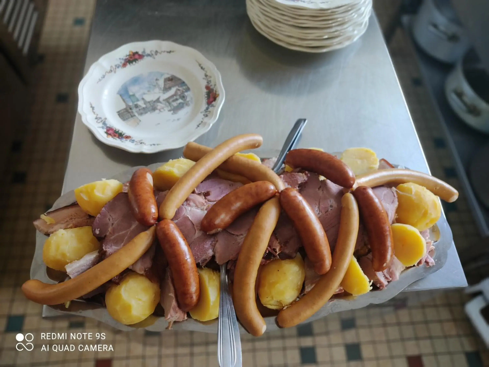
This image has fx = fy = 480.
Distance from the sliced cooked ham at (116, 224) to the large meat platter at (271, 322)? ~242 millimetres
Distance of the large meat platter at (271, 322) from the lens? ~644 millimetres
The pale frankfurter sausage at (252, 266) is how far from the camera? ~581 millimetres
camera to the decorative floral plate at (150, 96) distance pls ~935 millimetres
Report the depth difference of the spot at pixel (212, 40) with respect to the sliced cooked ham at (116, 224). ~446 millimetres
Quick one: depth of the serving platter of food at (245, 231)? ~623 millimetres
